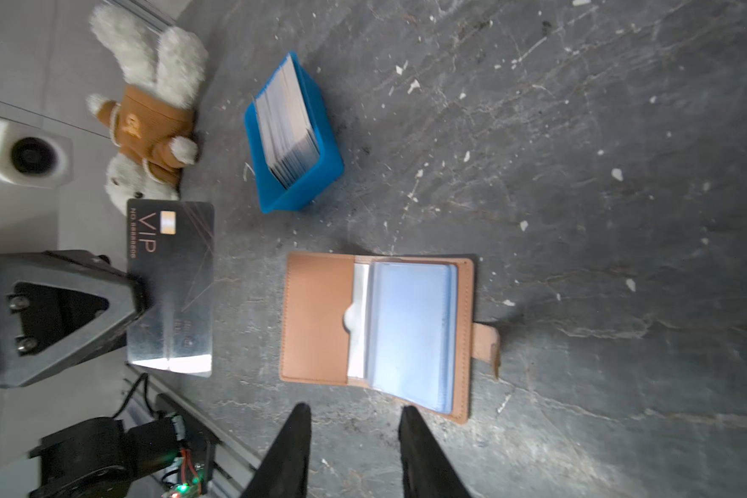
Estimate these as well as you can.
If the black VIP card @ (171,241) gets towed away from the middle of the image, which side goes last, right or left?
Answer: Right.
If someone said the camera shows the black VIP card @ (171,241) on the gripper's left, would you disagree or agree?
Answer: Agree.
